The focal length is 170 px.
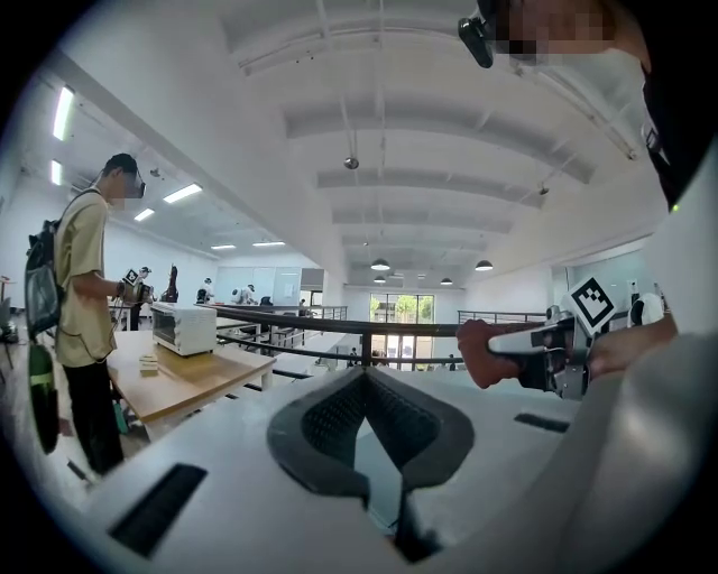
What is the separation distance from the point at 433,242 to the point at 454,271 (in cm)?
246.0

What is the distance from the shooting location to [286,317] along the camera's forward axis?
1.11 metres

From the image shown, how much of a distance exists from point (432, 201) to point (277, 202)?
145.06 inches

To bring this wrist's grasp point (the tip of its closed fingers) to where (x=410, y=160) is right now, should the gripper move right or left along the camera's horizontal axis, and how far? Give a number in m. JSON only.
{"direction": "right", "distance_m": 0.946}

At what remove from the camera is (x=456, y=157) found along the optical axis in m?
2.55

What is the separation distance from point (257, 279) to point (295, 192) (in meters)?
3.77

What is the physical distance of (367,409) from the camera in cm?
9.5

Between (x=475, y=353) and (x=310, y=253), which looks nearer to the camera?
(x=475, y=353)

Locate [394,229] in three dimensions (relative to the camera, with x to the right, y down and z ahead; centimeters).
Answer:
(103.4, -179.5, 518.4)

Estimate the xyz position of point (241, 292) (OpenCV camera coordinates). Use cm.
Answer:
(-336.4, 18.3, 417.2)

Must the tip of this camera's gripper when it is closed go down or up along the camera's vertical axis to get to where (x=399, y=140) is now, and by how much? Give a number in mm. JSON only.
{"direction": "up", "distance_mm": 2549}

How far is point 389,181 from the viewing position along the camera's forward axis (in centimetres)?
338.4

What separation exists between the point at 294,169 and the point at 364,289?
5.21 m

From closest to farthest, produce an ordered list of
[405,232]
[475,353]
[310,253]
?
[475,353]
[310,253]
[405,232]

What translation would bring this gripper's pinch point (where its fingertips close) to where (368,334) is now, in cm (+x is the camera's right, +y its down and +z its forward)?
(3.5, 26.0, 94.0)

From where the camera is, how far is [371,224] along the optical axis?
5046 millimetres

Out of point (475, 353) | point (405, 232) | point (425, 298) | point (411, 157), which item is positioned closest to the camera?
point (475, 353)

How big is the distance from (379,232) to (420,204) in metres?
1.67

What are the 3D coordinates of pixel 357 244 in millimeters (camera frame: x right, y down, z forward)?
(-164, -1485, 6069)

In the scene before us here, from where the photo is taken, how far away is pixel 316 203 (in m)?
3.74

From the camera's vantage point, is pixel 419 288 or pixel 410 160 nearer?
pixel 410 160

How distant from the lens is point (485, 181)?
9.930 ft

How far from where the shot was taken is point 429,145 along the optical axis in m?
2.37

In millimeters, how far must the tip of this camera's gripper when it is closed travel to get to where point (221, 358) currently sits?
1150

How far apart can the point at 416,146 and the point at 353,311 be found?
579.2 centimetres

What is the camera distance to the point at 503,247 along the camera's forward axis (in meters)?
5.01

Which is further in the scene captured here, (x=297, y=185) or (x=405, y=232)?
(x=405, y=232)
